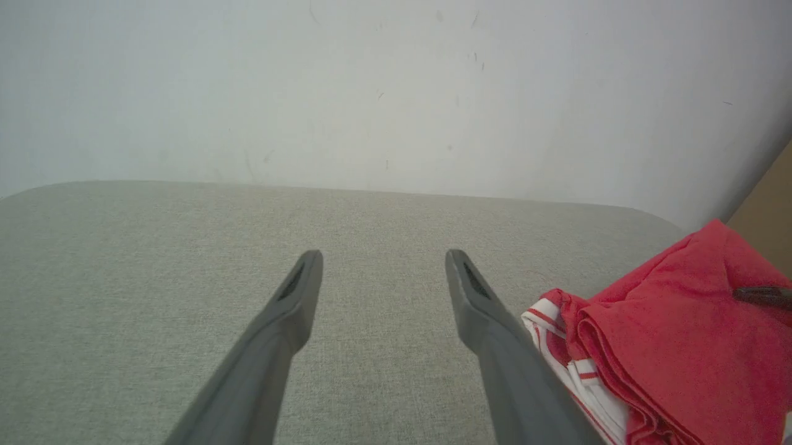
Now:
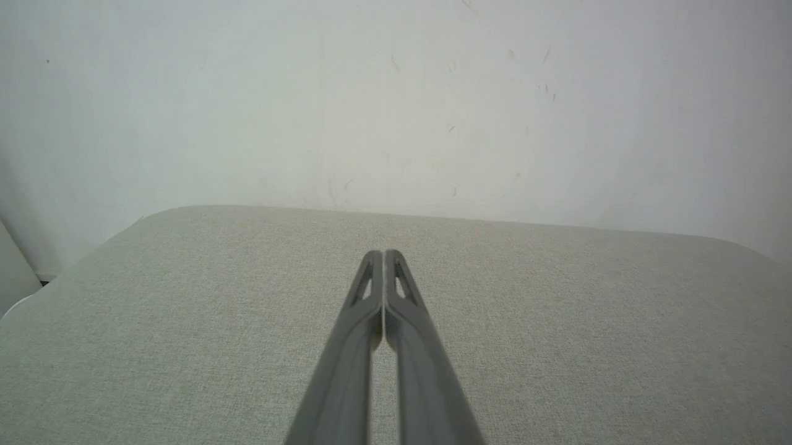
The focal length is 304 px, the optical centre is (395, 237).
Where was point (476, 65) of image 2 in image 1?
[404, 26]
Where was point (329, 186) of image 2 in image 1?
[245, 159]
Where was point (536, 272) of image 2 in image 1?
[465, 242]
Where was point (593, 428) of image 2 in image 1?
hidden
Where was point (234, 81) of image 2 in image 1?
[116, 29]
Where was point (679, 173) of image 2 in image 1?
[597, 147]
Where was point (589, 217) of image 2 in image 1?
[518, 190]
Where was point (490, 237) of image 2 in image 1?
[421, 208]
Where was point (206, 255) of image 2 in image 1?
[72, 238]
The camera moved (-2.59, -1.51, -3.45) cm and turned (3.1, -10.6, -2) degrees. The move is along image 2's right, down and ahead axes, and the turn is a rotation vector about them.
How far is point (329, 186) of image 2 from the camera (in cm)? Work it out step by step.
Same point in image 1: (245, 159)
Lens distortion: small
With the camera's turn undone = (245, 159) rotated by (-3.1, 10.6, 2) degrees = (313, 177)
Shift in x = 313 - 329 = -16 px
Pixels from centre = 313 - 395 = -82 px
Depth = (focal length * move right - pixels from centre * move ahead) / shift = (304 * (-2.59) - (-82) * (-3.45)) / (-16) = (-787.36 - 282.9) / (-16) = -1070.26 / (-16) = 66.9 cm
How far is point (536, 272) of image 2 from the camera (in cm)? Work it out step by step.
Same point in image 1: (465, 242)
Lens distortion: small
With the camera's turn undone = (465, 242) rotated by (-3.1, 10.6, 2) degrees = (527, 263)
Shift in x = 527 - 536 = -9 px, too small to triangulate
Depth ~ 36.4 cm
